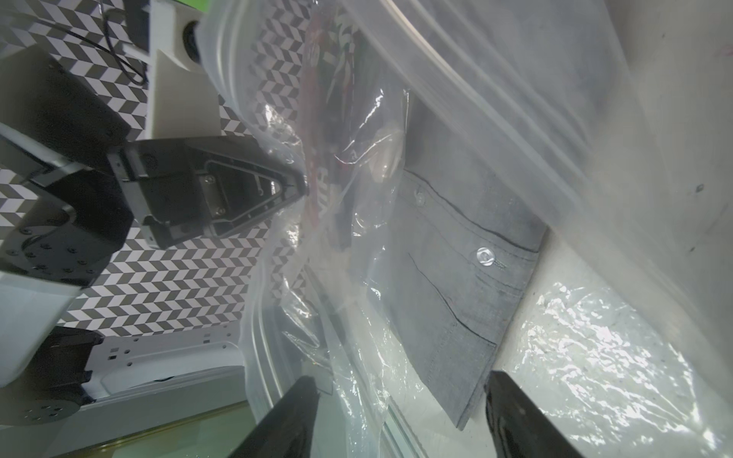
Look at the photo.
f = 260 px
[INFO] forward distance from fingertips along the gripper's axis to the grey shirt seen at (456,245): 11 cm
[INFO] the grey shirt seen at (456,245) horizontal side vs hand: Right
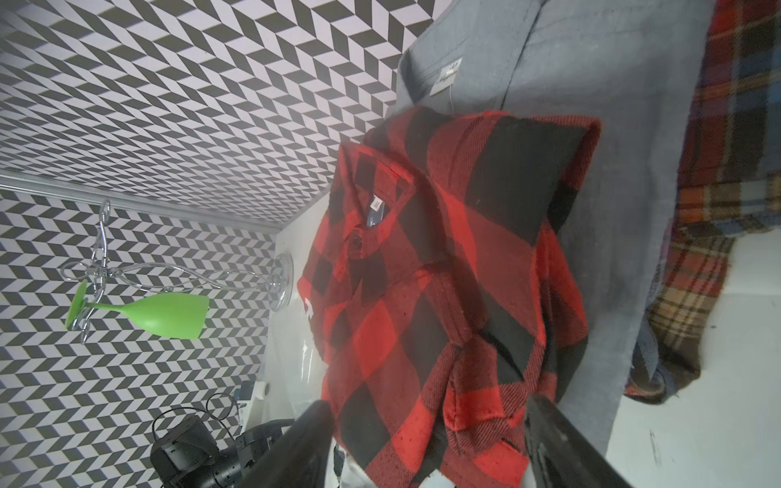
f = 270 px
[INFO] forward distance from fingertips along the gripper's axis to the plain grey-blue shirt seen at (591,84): 8 cm
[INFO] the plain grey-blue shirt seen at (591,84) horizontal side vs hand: Right
